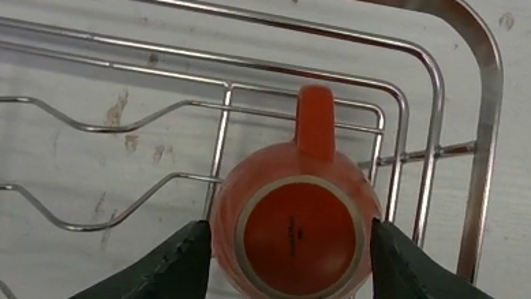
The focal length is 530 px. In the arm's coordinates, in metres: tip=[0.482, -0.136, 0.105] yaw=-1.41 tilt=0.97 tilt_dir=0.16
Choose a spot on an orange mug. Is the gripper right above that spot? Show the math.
Orange mug: at (296, 208)
Where the gripper would land: (287, 261)
Error right in the picture ~ 0.003 m
Error up in the picture ~ 0.016 m
Picture right, in the arm's axes = (cos(yaw), sin(yaw)) = (cos(-1.41), sin(-1.41)) = (0.160, -0.987)
Picture up, in the arm's axes = (-sin(yaw), cos(yaw)) = (0.987, 0.160)
Move = error right * picture right + error up * picture up = 0.003 * (0.160, -0.987) + 0.016 * (0.987, 0.160) = (0.016, 0.000) m
Target = tip + move = (0.482, -0.136) + (0.016, 0.000) = (0.498, -0.136) m
Length of the move = sqrt(0.016**2 + 0.000**2) = 0.016 m
Lined up (within 0.02 m)? 0.016 < 0.02, so yes
